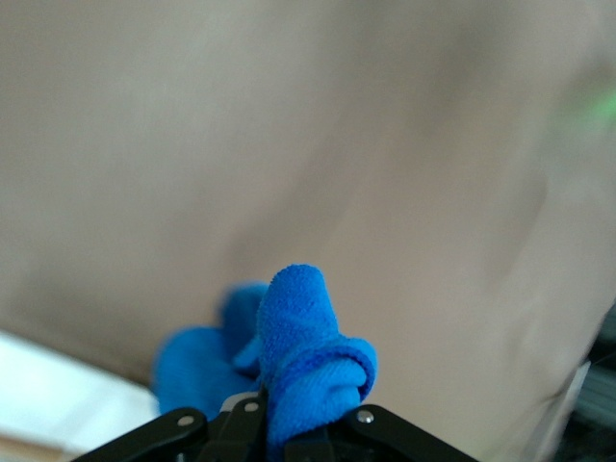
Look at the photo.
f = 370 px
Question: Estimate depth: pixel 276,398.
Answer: It's roughly 0.123 meters from the lens.

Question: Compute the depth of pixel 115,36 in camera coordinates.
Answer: Close to 0.364 meters.

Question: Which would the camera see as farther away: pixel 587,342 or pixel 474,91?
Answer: I'd go with pixel 587,342.

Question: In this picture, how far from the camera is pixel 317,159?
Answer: Its depth is about 0.468 meters.

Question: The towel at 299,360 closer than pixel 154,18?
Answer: yes

